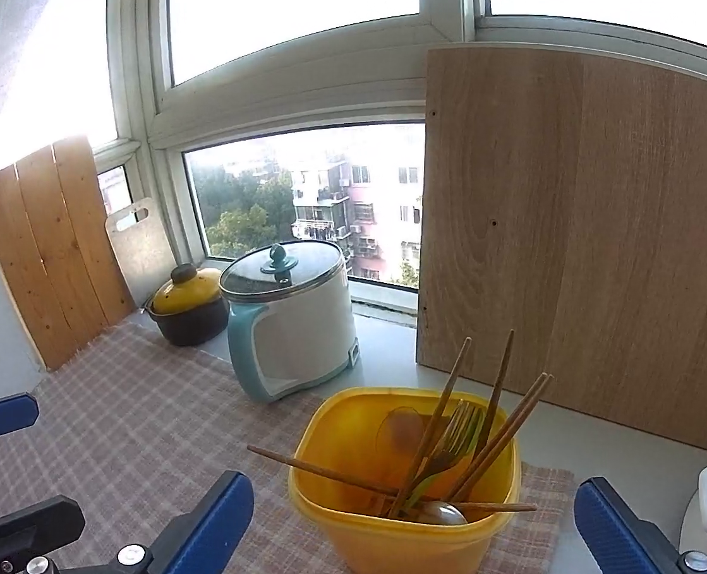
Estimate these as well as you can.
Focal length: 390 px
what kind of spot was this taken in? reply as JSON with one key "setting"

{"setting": "counter by a window"}

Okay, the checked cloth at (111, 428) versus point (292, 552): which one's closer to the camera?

Point (292, 552)

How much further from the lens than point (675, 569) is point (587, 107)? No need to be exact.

Roughly 0.27 m

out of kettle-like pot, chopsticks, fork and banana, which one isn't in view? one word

Banana

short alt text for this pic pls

Utensils and cookware by a window

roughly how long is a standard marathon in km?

About 42 km

